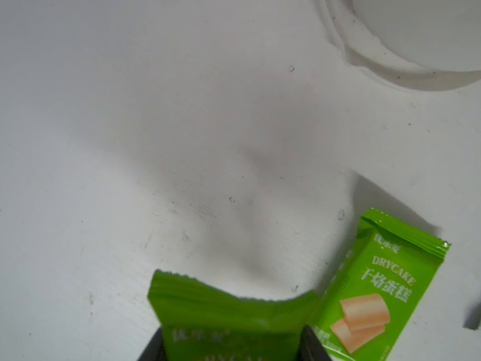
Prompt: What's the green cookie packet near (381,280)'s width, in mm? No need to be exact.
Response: 44

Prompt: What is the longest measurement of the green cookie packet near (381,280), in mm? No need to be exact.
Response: 76

